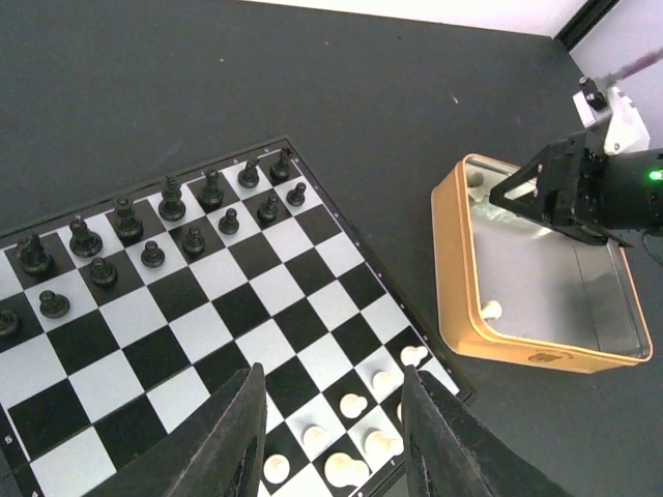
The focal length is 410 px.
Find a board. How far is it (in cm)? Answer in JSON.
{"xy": [288, 294], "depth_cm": 30.8}
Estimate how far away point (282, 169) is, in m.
0.351
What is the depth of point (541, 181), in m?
0.324
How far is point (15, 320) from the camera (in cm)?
23.9
